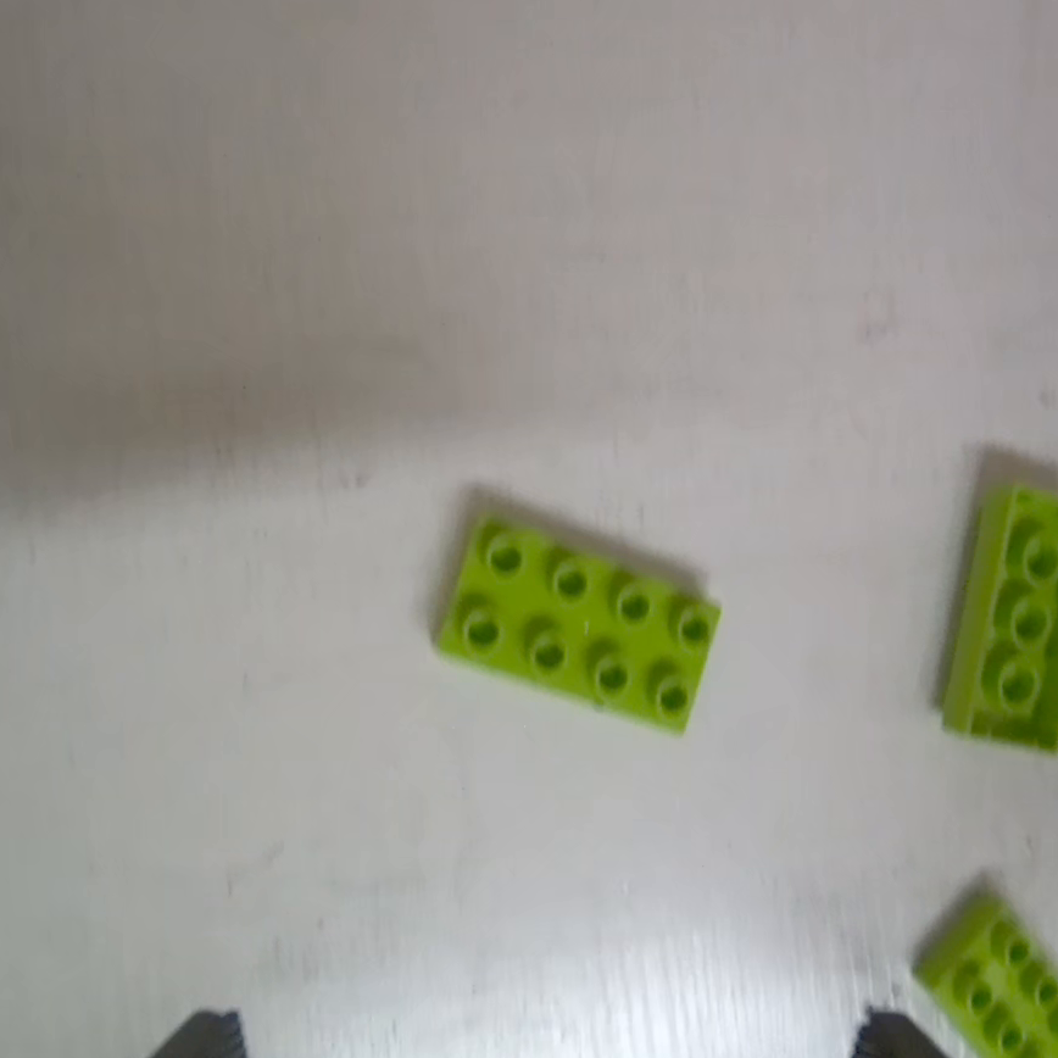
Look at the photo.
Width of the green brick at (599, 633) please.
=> 1.2 in
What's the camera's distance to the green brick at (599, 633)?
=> 7.4 in
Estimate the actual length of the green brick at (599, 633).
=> 2.4 in
